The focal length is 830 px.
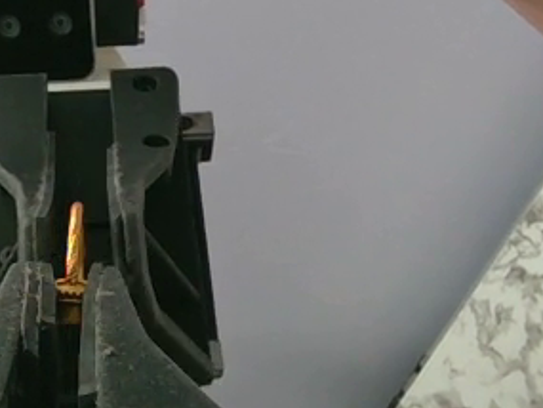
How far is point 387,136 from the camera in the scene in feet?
2.559

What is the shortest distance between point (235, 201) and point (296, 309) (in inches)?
4.78

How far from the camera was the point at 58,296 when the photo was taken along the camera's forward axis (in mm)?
123

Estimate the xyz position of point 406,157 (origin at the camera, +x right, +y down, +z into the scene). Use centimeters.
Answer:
(11.8, -4.3, 78.7)

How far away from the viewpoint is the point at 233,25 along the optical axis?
0.733 m

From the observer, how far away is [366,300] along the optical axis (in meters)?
0.814

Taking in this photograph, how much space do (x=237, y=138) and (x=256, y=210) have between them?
71mm

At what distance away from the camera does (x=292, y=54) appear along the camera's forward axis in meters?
0.748

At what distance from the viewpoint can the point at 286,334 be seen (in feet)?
2.658

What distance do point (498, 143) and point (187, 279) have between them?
60.8 cm

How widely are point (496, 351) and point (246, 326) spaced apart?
0.728ft

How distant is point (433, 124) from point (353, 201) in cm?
9.8

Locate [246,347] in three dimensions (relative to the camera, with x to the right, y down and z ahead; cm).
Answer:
(-2.7, 13.7, 80.6)

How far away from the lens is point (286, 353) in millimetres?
815

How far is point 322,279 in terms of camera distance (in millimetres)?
802

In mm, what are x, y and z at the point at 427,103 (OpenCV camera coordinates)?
(135, -90, 779)

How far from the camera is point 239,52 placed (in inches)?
29.12
